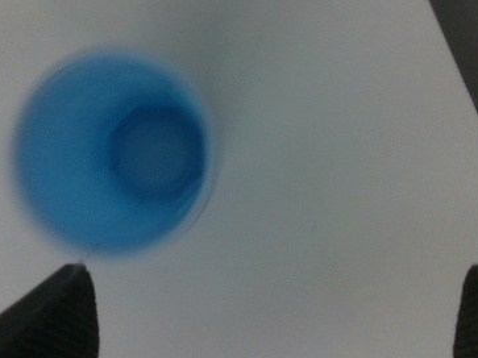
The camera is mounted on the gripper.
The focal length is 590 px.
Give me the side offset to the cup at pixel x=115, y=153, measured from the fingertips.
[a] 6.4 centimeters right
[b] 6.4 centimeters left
[b]
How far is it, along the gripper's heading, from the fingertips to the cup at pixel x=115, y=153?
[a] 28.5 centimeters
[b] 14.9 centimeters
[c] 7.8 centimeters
[b]
